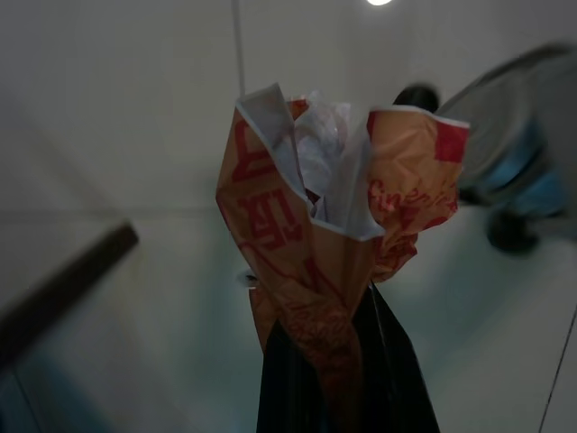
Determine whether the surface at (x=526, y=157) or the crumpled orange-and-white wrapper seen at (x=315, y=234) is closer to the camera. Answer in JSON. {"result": "crumpled orange-and-white wrapper seen at (x=315, y=234)"}
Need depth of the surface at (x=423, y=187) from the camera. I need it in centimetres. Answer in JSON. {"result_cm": 7.7}
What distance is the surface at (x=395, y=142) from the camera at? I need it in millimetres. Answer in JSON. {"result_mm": 75}
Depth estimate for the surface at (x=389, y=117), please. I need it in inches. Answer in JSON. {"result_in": 3.0}
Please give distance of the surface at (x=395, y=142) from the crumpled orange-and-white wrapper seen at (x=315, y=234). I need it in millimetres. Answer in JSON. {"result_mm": 26}
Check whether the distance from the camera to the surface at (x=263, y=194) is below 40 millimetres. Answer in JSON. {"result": false}
